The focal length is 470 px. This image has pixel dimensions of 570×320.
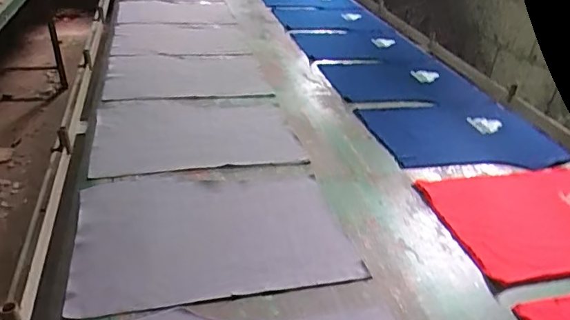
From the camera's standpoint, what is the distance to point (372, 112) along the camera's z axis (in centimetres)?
131.8

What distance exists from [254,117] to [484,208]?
0.600 m

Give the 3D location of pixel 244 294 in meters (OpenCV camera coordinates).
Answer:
(-0.063, 0.212, 0.743)

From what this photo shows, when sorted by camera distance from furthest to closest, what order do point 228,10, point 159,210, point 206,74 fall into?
point 228,10 > point 206,74 > point 159,210

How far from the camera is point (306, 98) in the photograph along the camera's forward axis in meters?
1.371

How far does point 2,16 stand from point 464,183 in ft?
5.928

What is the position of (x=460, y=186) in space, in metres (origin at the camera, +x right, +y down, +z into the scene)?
(0.390, 0.059, 1.050)

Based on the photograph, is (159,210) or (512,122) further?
(512,122)

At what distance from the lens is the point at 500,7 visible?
2.093 m

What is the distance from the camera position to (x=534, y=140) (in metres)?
1.220

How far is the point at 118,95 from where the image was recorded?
1420 mm

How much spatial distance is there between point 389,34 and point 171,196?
4.213 feet

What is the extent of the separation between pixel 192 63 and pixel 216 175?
2.126 ft

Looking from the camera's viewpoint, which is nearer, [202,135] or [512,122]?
[202,135]

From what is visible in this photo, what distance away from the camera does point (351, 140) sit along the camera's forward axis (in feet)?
3.902

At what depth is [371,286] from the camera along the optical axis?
0.783 metres

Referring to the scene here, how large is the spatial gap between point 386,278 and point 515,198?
1.334ft

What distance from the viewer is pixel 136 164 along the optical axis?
1086 millimetres

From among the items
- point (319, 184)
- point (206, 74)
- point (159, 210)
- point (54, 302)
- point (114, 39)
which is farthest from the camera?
point (114, 39)

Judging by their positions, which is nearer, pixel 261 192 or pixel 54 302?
pixel 54 302

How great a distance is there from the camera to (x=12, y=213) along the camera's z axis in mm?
2090

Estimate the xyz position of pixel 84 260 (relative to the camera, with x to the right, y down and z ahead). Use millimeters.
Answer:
(-329, 165, 777)

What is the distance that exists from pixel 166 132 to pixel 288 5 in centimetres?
124.8
